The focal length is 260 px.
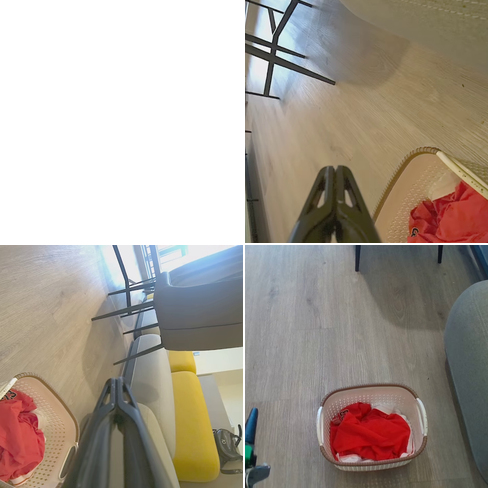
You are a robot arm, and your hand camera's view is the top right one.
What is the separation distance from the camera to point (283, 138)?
5.631 ft

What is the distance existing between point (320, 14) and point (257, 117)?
5.360 ft

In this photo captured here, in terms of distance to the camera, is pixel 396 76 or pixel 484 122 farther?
pixel 396 76

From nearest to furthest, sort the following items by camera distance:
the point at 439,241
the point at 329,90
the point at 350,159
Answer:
the point at 439,241, the point at 350,159, the point at 329,90

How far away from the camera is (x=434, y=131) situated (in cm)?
62.7

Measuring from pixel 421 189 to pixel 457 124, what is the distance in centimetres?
16.6

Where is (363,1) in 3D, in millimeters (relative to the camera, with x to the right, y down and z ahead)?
(-5, -152, 332)

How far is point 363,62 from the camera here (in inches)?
37.29

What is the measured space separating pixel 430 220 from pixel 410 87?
1.143 ft

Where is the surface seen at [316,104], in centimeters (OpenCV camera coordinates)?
(-25.3, -8.8, 128.7)

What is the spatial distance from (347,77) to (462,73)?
0.539 m

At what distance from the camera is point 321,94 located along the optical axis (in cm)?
124.1

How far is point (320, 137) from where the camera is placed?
3.947 feet

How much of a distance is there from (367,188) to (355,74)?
43.1 cm

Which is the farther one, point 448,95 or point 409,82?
point 409,82

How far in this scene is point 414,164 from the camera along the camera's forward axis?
0.469 metres

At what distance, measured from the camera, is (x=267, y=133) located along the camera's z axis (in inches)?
84.78

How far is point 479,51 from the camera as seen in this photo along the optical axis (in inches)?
8.28

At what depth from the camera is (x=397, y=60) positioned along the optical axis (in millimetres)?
783

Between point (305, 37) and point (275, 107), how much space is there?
71.6cm

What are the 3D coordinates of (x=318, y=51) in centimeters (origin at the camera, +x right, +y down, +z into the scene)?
(-25.4, -36.7, 134.1)

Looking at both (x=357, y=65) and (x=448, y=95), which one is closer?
(x=448, y=95)

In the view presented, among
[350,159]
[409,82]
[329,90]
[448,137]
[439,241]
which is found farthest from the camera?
[329,90]
